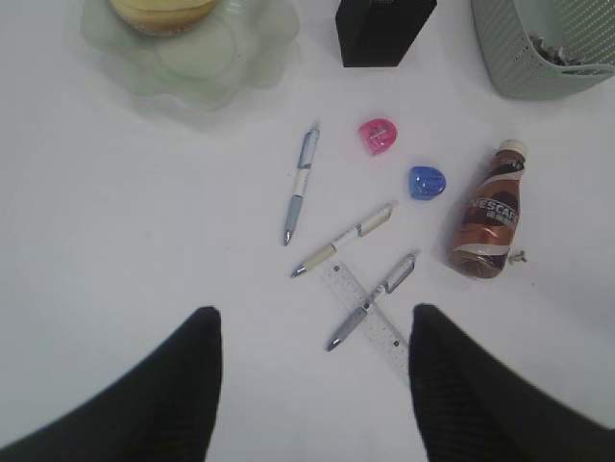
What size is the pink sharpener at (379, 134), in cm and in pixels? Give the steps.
True size ≈ 4.0 cm
Edge pixels: (363, 143), (395, 127)
Size in pixels = √((395 − 363)² + (143 − 127)²) = 36 px
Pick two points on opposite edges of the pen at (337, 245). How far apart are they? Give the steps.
True size ≈ 14.2 cm
Edge pixels: (291, 277), (395, 206)
Size in pixels = √((395 − 291)² + (277 − 206)²) = 126 px
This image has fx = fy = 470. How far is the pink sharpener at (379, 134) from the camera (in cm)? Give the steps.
Depth = focal length × true size ÷ size in pixels = 470 × 4.0 ÷ 36 = 52.2 cm
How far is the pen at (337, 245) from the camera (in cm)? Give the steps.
Depth = focal length × true size ÷ size in pixels = 470 × 14.2 ÷ 126 = 53.0 cm
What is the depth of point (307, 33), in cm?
57.3
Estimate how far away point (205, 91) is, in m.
0.517
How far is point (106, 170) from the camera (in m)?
0.481
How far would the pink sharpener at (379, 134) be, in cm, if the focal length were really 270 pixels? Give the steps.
Depth = focal length × true size ÷ size in pixels = 270 × 4.0 ÷ 36 = 30.0 cm
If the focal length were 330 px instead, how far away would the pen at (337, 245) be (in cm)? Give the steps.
Depth = focal length × true size ÷ size in pixels = 330 × 14.2 ÷ 126 = 37.2 cm
